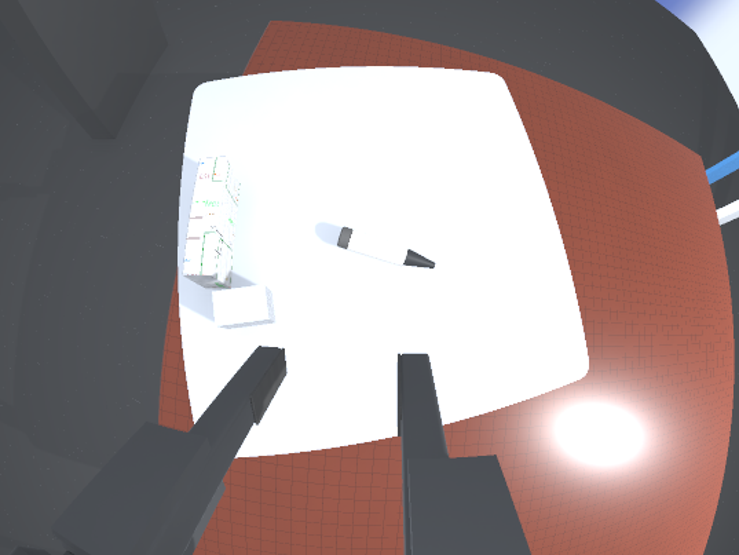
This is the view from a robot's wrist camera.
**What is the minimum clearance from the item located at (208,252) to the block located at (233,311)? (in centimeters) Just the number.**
0.7

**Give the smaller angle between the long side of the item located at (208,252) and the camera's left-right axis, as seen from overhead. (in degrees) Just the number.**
88

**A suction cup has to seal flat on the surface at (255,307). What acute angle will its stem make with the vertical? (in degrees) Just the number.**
0

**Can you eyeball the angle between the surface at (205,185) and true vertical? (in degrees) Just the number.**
90

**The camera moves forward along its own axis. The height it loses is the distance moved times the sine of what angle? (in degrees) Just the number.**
76

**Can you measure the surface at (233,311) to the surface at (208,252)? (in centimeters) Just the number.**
4.4

